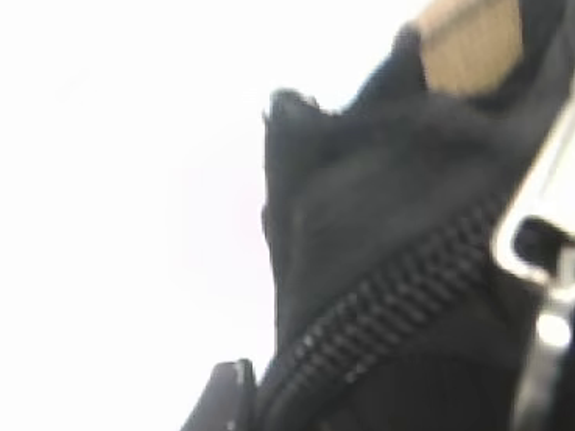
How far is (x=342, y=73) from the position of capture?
355 mm

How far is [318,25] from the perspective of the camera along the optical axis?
0.388 metres

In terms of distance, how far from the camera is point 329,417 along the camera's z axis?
97 millimetres

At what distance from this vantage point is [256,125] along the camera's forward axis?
336 millimetres

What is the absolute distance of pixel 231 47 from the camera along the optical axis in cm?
38.2

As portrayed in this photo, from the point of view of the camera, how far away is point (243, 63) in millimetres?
371

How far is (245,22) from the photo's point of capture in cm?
39.7

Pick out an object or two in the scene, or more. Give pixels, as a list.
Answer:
- zipper teeth (382,313)

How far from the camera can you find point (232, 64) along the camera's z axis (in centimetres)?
37.1
